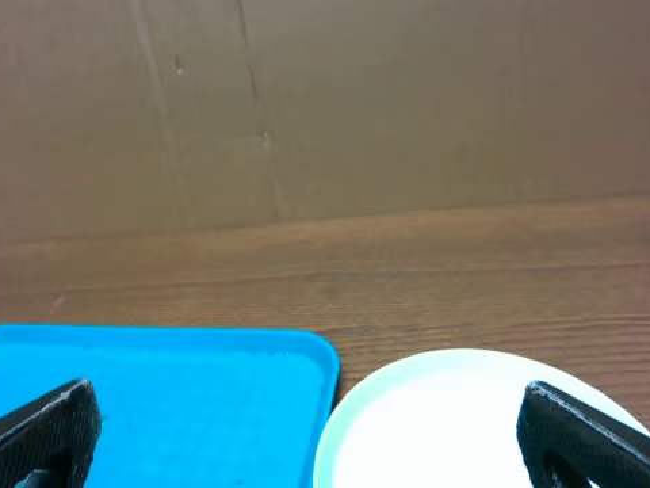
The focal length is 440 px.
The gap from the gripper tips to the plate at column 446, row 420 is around 22.6cm.
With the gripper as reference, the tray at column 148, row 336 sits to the left.
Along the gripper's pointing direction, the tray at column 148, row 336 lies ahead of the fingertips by 26.8cm.
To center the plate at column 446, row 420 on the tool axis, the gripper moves 9.0cm right and 15.3cm down.
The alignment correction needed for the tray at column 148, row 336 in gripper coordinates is 15.1cm left and 18.2cm down.
